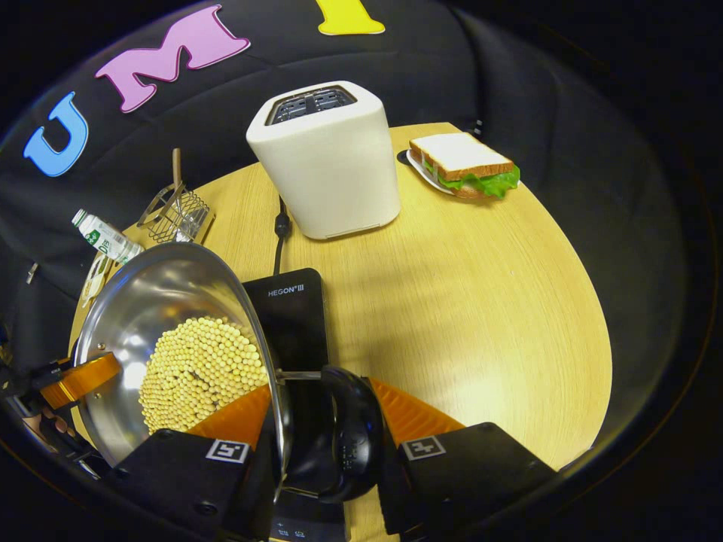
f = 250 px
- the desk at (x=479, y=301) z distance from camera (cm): 22.4
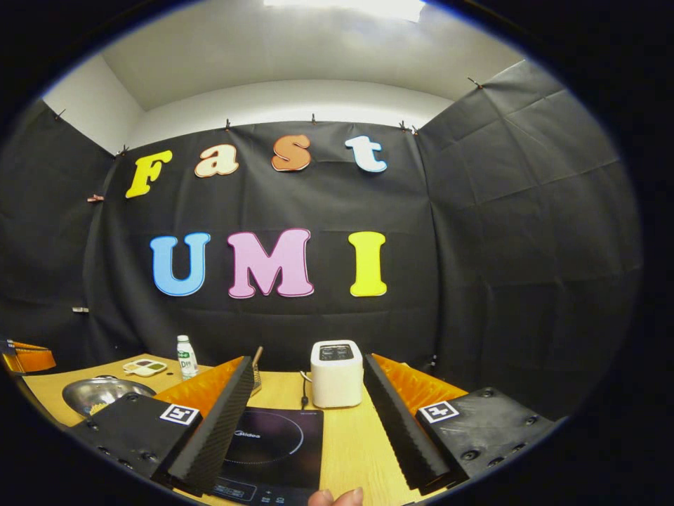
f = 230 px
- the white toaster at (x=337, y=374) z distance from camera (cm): 46.9
